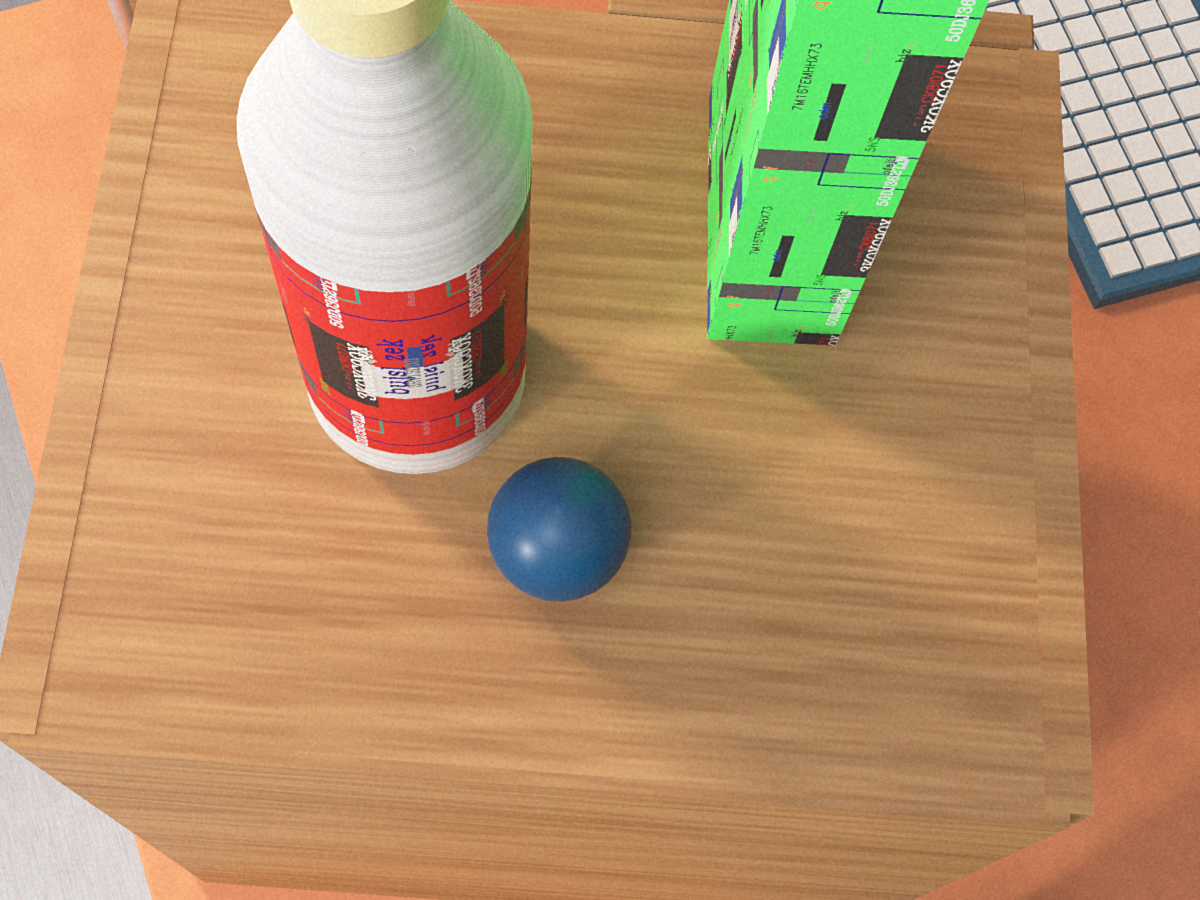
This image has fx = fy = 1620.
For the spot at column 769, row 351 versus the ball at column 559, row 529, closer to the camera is the ball at column 559, row 529.
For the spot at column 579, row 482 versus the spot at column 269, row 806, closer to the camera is the spot at column 579, row 482.
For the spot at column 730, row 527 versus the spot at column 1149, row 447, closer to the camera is the spot at column 730, row 527.
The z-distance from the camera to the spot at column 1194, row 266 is 32.5 inches.
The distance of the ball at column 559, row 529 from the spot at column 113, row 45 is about 21.9 inches.
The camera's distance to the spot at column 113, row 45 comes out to 33.7 inches.
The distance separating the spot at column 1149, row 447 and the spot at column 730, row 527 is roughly 16.5 inches.
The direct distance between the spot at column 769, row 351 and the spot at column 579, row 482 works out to 3.5 inches.
